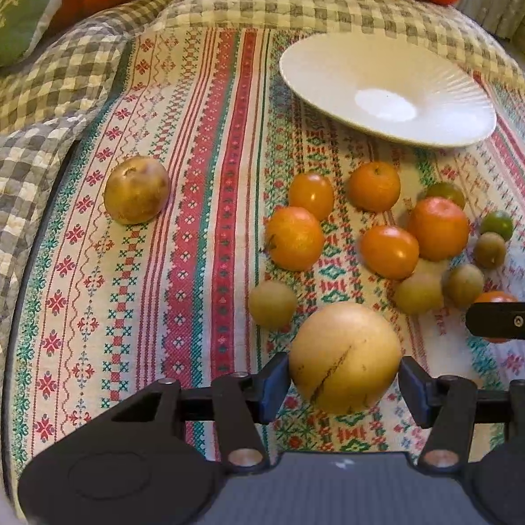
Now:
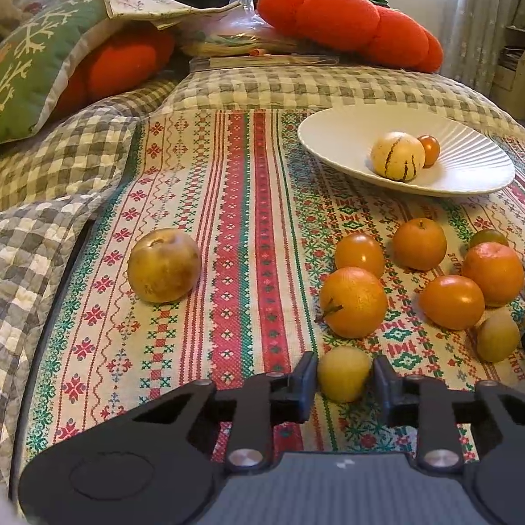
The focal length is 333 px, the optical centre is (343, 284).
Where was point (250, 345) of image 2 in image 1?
[203, 268]
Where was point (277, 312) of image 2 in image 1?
[230, 239]
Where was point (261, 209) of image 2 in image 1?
[234, 133]
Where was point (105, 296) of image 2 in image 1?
[85, 216]
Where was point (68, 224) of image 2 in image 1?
[54, 150]
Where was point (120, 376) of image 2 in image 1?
[94, 291]
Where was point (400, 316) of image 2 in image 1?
[339, 254]
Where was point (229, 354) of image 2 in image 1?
[184, 275]
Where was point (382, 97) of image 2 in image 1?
[381, 26]
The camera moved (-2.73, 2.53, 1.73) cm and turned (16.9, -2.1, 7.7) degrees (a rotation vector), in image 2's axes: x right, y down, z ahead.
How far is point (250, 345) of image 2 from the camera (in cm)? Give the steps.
Match in image 1: (203, 268)
Lens distortion: too large to triangulate
Estimated depth ~ 17.7 cm
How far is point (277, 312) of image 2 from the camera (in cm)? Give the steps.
Match in image 1: (230, 239)
Lens distortion: too large to triangulate
Estimated depth ~ 19.5 cm
